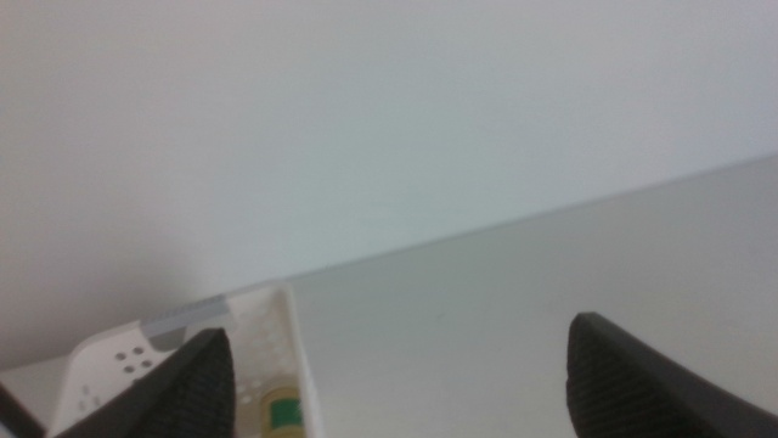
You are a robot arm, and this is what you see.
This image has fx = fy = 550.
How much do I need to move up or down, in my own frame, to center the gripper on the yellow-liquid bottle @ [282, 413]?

Down by 253mm

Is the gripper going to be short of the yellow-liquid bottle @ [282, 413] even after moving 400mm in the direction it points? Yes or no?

No

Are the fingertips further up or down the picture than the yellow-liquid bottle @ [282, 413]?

Up

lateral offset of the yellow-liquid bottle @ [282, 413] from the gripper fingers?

Left by 94mm

